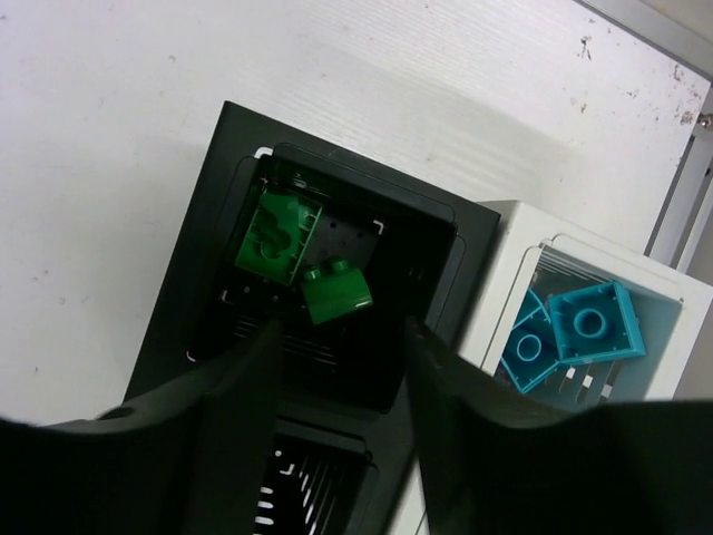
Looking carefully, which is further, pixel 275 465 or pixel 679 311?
pixel 275 465

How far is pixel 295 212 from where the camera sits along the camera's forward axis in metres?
0.226

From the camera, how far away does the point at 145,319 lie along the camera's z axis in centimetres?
26.8

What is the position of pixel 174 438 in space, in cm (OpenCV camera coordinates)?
(-2.6, 2.3, 6.1)

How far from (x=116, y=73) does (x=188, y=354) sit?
0.191 m

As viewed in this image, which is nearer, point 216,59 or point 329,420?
point 329,420

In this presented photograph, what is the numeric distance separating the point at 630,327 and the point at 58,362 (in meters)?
0.307

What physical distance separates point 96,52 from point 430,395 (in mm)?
269

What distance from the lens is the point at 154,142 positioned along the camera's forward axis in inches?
10.11

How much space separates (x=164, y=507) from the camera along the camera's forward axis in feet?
0.201

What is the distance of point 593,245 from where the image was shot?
0.576 feet

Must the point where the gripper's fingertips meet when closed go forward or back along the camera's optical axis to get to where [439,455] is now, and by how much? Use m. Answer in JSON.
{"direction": "back", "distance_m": 0.066}

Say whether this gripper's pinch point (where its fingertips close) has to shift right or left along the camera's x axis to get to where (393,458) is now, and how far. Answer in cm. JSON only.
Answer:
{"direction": "right", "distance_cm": 1.9}

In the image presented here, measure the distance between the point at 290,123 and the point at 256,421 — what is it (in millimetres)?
209

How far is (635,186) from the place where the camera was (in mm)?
326

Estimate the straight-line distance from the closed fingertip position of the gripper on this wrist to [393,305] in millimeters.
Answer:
58

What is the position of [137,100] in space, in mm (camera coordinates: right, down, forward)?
(-128, -98, 252)

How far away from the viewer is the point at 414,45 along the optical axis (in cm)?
28.0

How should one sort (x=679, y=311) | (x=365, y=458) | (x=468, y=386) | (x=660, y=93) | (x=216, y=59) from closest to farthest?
1. (x=468, y=386)
2. (x=365, y=458)
3. (x=679, y=311)
4. (x=216, y=59)
5. (x=660, y=93)

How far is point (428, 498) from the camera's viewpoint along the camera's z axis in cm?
9.6

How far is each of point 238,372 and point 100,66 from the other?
23.7 cm

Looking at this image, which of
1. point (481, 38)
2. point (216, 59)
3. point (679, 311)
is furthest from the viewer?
point (481, 38)

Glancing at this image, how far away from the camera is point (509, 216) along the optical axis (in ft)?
0.552

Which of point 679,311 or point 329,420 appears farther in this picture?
point 679,311

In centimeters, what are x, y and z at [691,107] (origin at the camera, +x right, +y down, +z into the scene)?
(25.1, -12.3, 32.9)

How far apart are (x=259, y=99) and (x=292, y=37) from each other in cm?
4.3

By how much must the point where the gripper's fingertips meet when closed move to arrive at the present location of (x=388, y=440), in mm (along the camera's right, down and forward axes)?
(16, 46, 19)
